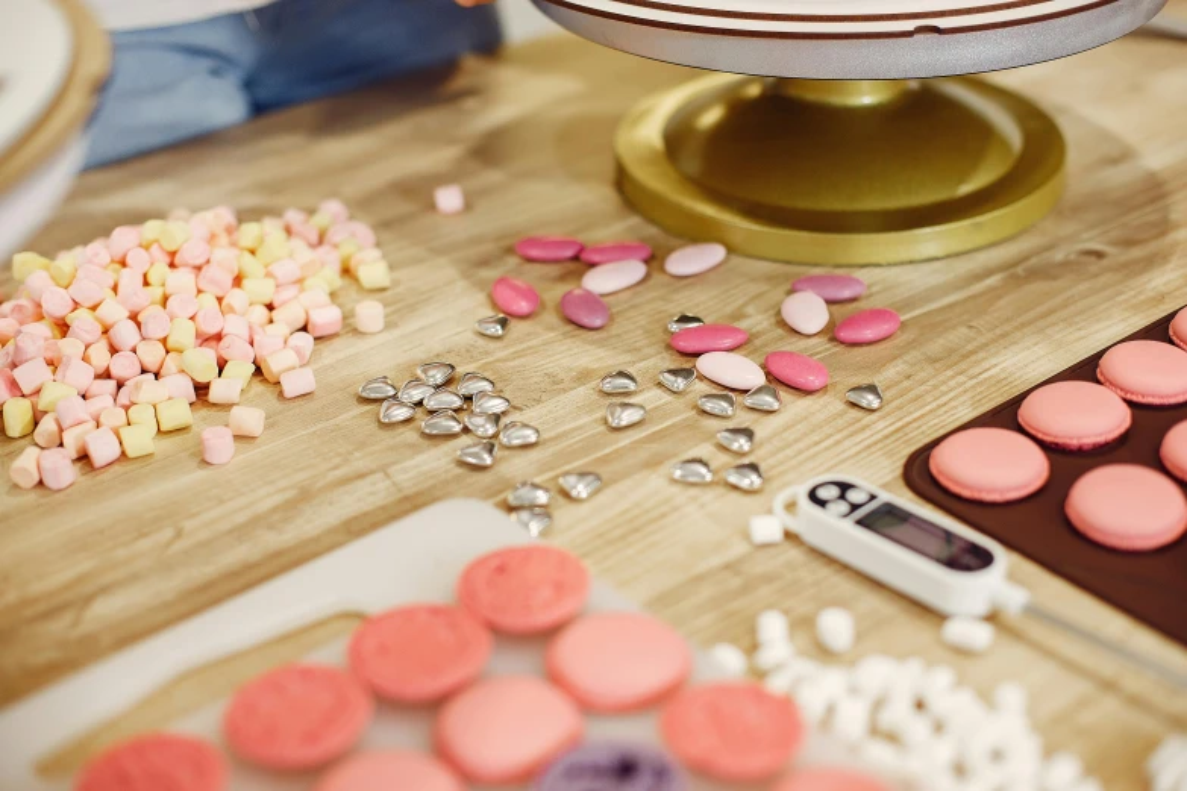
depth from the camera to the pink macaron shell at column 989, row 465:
60.8 cm.
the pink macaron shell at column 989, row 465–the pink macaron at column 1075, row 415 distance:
4.1 cm.
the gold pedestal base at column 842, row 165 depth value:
76.2 cm.
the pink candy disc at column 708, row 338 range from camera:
69.5 cm.
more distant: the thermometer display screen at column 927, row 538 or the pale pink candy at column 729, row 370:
The pale pink candy.
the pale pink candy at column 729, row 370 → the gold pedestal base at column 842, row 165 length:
13.1 cm.
